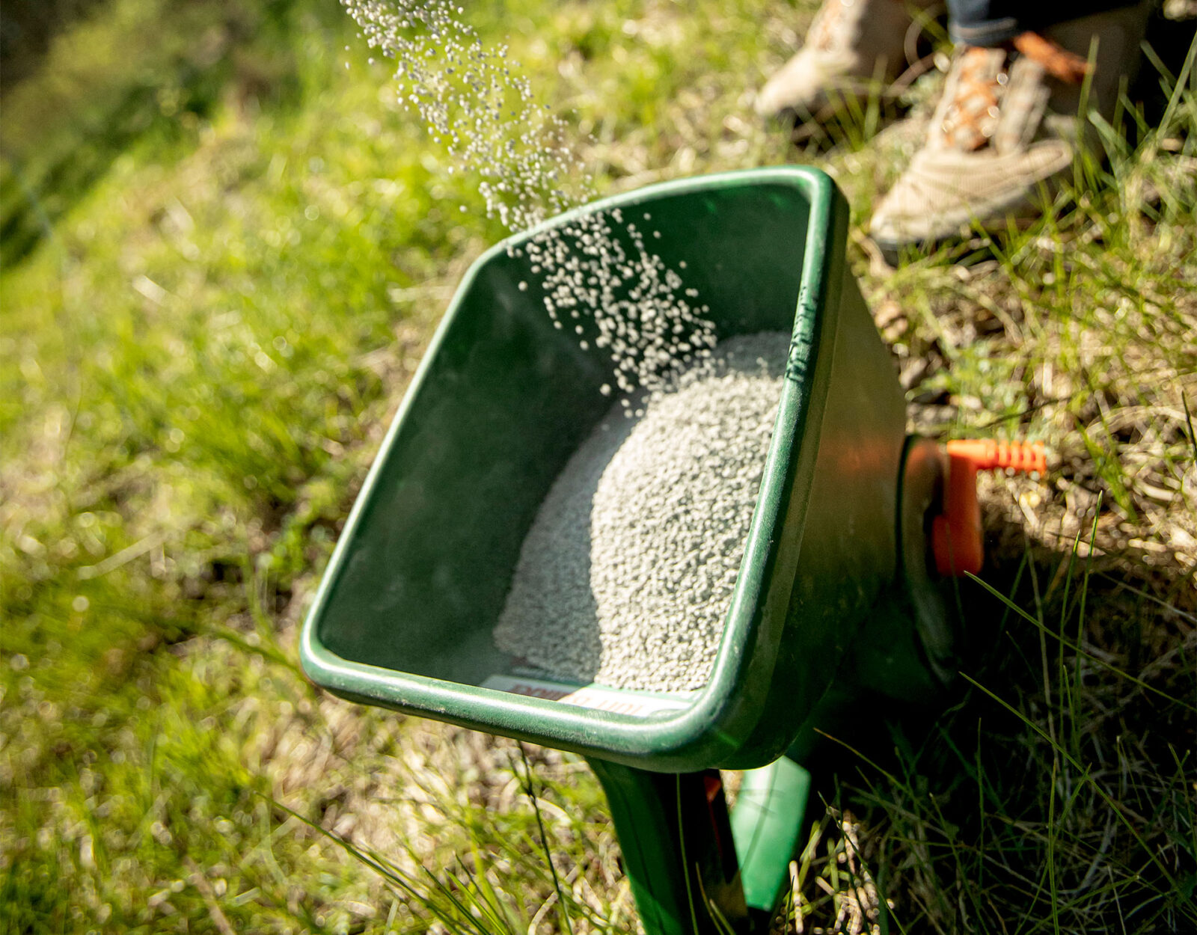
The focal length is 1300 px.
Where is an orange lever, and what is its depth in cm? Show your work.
Location: (963, 498)
Edge pixels: (937, 570), (1002, 442)
Size in the image = sqrt((1002 - 937)^2 + (570 - 442)^2) = 144 px
True size ≈ 6.0 cm
Depth = focal length * true size / size in the image = 1300 * 6.0 / 144 = 54.2 cm
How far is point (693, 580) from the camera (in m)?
0.52
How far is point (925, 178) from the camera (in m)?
0.66
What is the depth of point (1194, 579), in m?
0.53
